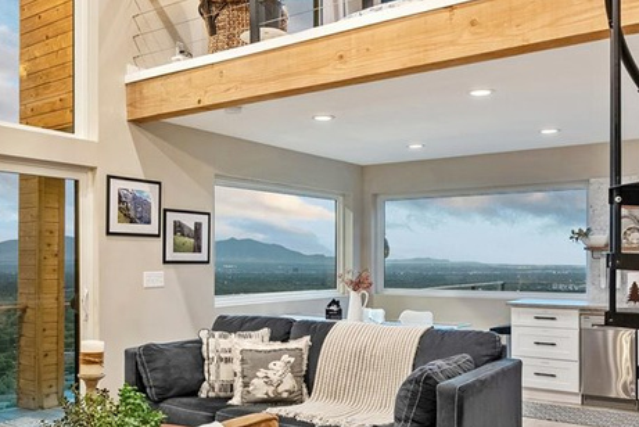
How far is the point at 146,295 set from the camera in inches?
195

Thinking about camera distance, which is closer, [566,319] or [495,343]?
[495,343]

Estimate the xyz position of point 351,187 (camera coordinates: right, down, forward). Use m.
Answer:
(0.35, -0.27, 7.61)

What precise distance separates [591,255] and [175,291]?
12.5ft

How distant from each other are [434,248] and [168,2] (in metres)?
3.88

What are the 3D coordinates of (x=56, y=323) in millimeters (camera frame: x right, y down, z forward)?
(-1805, 758, 4339)

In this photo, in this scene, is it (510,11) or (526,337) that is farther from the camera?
(526,337)

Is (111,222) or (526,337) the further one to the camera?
(526,337)

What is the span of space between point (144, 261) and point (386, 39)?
97.3 inches

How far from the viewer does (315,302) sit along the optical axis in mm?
7034

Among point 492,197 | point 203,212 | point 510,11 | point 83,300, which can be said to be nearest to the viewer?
point 510,11

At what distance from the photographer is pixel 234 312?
6.10 meters

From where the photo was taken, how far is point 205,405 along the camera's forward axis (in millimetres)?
3646

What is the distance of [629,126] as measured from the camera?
5583 millimetres

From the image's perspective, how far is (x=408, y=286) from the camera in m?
7.56

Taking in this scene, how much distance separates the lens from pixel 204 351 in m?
4.01

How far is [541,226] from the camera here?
682 cm

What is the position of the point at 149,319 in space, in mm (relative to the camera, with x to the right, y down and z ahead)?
(-1322, 824, 4942)

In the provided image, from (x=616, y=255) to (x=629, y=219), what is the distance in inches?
150

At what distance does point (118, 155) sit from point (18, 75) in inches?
33.6

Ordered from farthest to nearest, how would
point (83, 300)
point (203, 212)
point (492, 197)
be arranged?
point (492, 197) > point (203, 212) > point (83, 300)

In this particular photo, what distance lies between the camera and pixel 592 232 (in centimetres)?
616

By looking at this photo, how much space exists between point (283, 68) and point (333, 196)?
134 inches
